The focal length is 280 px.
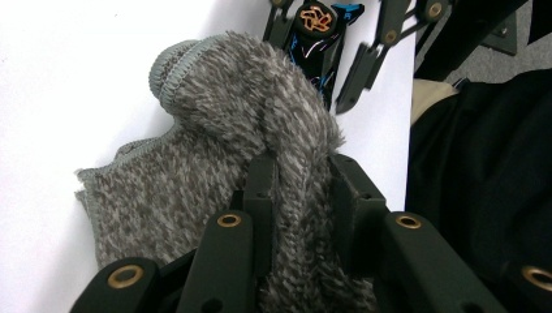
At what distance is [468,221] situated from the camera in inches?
9.63

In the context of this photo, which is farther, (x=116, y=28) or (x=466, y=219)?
(x=466, y=219)

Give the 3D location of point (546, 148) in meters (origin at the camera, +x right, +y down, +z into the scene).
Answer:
(0.249, -0.008, 0.259)

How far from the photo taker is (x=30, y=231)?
6.16 inches

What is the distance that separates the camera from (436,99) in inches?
14.18

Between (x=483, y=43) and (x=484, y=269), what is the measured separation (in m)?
1.260

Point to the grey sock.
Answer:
(215, 150)

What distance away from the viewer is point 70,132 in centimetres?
17.5

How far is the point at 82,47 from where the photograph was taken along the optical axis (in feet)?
0.632

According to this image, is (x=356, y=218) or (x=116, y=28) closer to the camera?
(x=356, y=218)

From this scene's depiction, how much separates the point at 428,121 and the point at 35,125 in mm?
369

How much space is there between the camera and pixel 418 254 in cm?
5.8

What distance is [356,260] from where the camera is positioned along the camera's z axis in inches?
3.03

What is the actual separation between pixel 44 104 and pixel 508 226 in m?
0.363

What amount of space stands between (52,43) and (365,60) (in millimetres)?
205

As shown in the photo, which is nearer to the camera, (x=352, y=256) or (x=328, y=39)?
(x=352, y=256)

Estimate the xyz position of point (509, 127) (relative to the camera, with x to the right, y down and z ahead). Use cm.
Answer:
(23.9, -3.0, 28.7)

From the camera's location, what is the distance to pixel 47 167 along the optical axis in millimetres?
167
